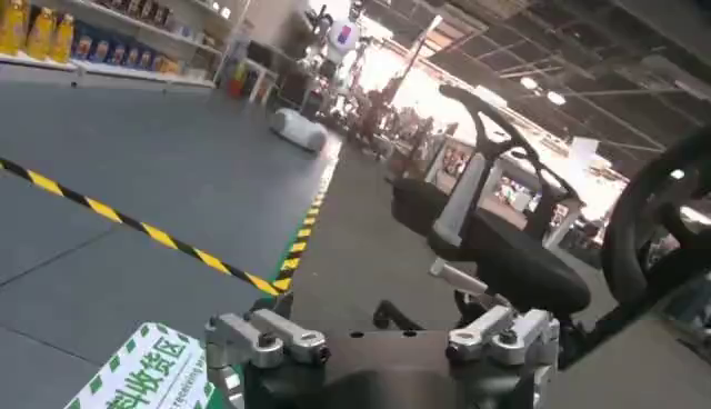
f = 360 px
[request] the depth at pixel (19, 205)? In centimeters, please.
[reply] approximately 93.6cm
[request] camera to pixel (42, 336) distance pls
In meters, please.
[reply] approximately 0.650m
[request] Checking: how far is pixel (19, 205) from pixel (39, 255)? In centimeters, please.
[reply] approximately 23.0cm
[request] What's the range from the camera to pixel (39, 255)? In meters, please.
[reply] approximately 0.816m
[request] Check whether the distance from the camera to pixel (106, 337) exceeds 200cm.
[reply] no
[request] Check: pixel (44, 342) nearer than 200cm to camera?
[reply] yes
